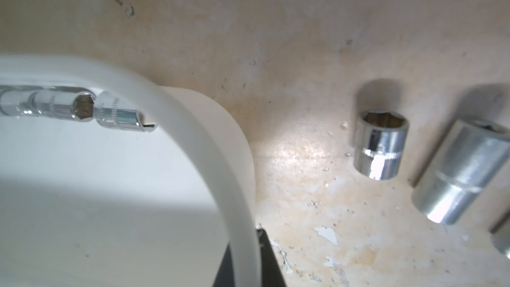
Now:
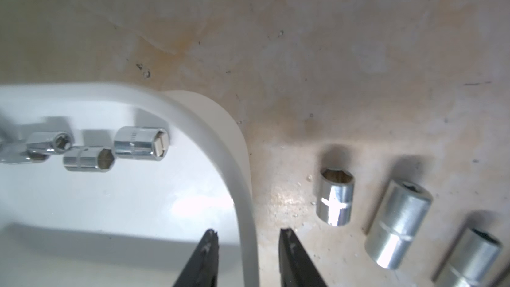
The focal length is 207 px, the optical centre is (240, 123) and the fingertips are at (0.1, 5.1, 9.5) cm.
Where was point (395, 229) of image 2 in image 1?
[459, 179]
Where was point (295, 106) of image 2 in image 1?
[327, 31]
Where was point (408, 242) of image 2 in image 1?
[475, 194]
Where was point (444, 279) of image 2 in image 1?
[509, 230]
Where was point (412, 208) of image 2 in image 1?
[490, 153]
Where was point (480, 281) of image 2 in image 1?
out of view
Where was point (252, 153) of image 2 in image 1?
[271, 101]
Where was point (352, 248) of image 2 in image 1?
[394, 201]
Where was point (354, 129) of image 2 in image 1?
[409, 55]
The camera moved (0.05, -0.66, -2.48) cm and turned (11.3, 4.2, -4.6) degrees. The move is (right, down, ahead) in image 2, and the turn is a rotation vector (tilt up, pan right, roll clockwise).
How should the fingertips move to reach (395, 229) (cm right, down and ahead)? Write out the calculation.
In image 1: (459, 179)
Lens distortion: small
With the camera's turn undone = (459, 179) rotated by (-11.3, -4.2, 4.6) degrees = (438, 237)
Shift in x = 438 - 395 = 43 px
Pixels from centre = 438 - 240 = 198 px
Depth = (focal length * move right - pixels from centre * move ahead) / shift = (207 * 0.05 - 198 * (-2.48)) / 43 = (10.35 - (-491.04)) / 43 = 501.39 / 43 = 11.7 cm
Right of the camera: about 8.7 cm
Down from the camera: about 5.6 cm
Offset = (right, down, depth) - fingertips = (8.7, 5.6, 11.7) - (0.1, 5.1, 9.5) = (8.6, 0.5, 2.2) cm
Would the fingertips close on that exact spot? no
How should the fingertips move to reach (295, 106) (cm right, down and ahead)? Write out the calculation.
In image 1: (327, 31)
Lens distortion: small, but non-square pixels can throw off triangulation
Depth by eye: about 12.4 cm
Right of the camera = (x - centre x) * depth / focal length = (295 - 240) * 12.4 / 207 = 3.3 cm
Down from the camera = (y - centre y) * depth / focal length = (106 - 123) * 12.4 / 207 = -1.0 cm
Offset = (right, down, depth) - fingertips = (3.3, -1.0, 12.4) - (0.1, 5.1, 9.5) = (3.2, -6.1, 2.9) cm
Would the fingertips close on that exact spot? no
